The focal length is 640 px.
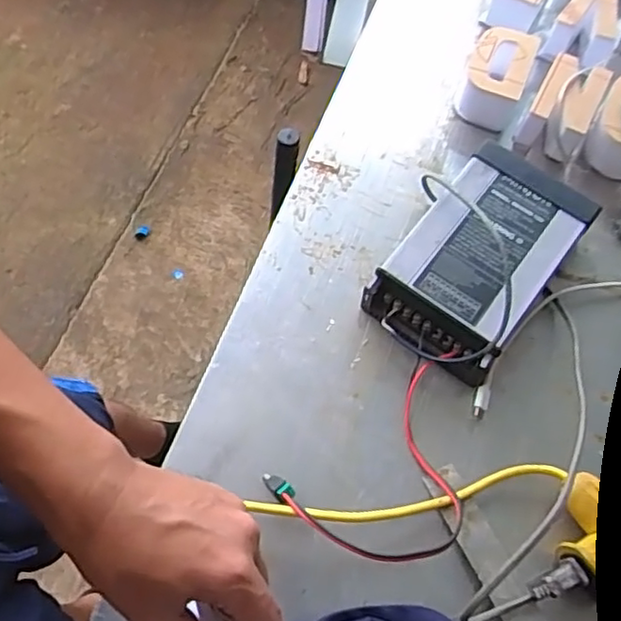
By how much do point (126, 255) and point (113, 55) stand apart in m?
0.630

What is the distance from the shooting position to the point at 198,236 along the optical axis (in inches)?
58.01

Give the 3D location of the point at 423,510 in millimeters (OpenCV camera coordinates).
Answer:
(81, 143, 459)

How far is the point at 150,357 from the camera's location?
136.1 centimetres

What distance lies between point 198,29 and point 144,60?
0.687 ft

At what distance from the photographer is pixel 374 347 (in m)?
0.522

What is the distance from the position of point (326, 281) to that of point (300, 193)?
9.4cm

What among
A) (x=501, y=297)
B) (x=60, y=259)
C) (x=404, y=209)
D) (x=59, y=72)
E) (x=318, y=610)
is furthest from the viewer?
(x=59, y=72)

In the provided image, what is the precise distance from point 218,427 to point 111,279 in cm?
102.7

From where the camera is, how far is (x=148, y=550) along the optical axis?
318 mm

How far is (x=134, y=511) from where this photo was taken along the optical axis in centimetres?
32.1

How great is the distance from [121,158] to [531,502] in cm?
135.0

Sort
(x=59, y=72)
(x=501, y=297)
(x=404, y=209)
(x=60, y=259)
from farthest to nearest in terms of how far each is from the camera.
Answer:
(x=59, y=72)
(x=60, y=259)
(x=404, y=209)
(x=501, y=297)

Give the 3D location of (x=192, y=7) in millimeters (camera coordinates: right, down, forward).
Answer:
(-339, -868, 1834)

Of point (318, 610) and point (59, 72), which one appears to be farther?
point (59, 72)

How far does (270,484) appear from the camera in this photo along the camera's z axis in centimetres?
46.0

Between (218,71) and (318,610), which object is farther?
(218,71)

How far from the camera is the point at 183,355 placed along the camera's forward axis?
134.8cm

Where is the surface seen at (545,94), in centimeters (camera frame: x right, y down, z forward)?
(21.2, -19.5, 57.6)

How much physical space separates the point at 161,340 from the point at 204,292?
13.8 centimetres

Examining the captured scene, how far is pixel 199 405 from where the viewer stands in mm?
492

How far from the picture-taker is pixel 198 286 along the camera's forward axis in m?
1.396

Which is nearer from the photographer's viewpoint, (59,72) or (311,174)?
(311,174)
